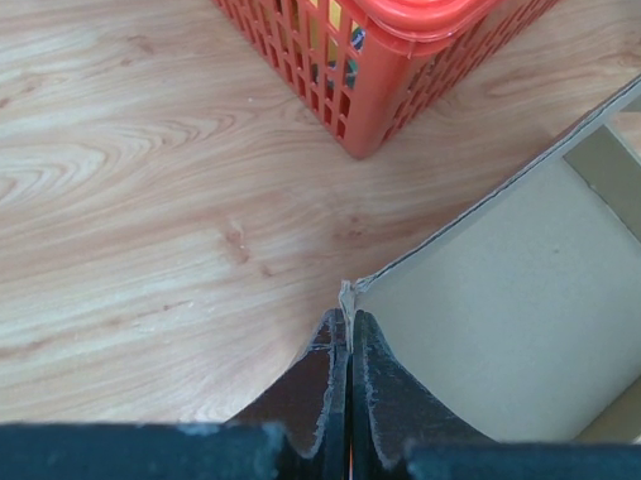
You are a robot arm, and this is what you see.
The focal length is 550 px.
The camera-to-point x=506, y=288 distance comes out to forty-one centimetres.
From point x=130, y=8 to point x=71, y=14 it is five centimetres.
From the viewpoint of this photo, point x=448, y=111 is forty-five centimetres away.
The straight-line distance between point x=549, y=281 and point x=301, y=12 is twenty-seven centimetres.
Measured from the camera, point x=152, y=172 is forty-three centimetres away.
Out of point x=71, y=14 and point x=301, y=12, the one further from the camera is point x=71, y=14.
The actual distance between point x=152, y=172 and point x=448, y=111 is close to twenty-four centimetres.
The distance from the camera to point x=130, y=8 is forty-six centimetres.
